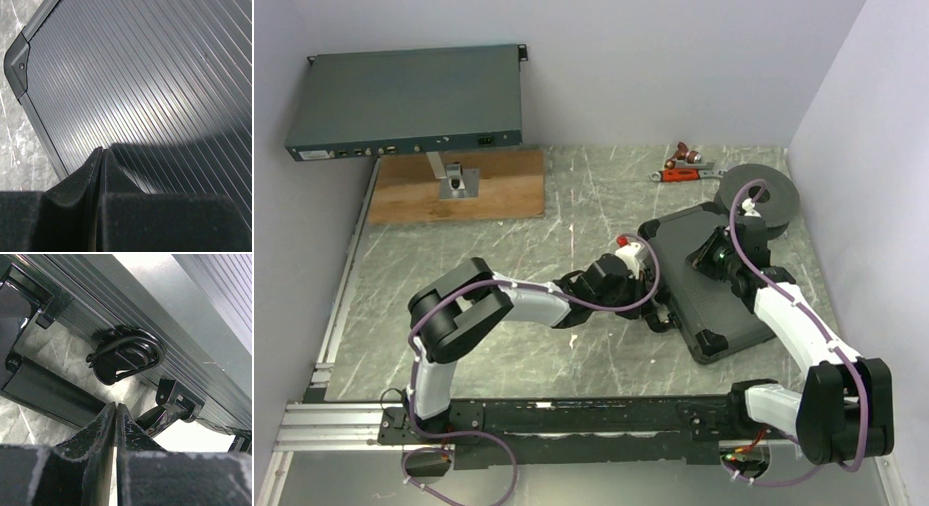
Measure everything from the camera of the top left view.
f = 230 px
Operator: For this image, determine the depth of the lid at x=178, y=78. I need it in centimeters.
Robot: Approx. 12.6cm.
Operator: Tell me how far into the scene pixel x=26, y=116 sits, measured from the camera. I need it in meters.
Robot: Approx. 0.334m.
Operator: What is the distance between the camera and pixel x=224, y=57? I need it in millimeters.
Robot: Approx. 115mm.
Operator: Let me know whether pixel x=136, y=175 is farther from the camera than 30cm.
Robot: No.
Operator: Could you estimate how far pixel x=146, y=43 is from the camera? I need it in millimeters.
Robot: Approx. 132mm.
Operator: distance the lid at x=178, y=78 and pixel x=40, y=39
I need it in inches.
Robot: Approx. 4.4in.
